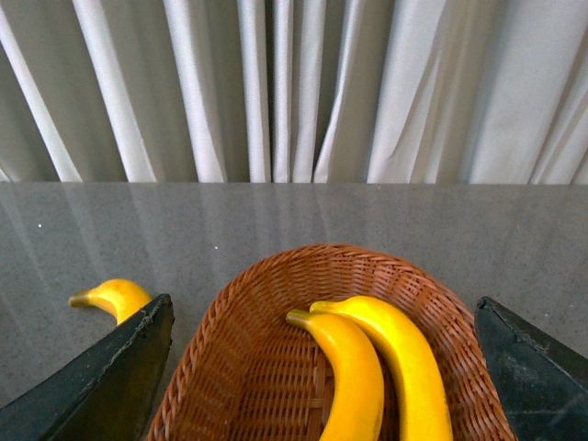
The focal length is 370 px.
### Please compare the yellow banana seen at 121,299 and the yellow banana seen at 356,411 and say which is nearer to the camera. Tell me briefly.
The closer one is the yellow banana seen at 356,411.

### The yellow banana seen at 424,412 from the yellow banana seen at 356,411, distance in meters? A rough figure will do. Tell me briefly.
approx 0.05 m

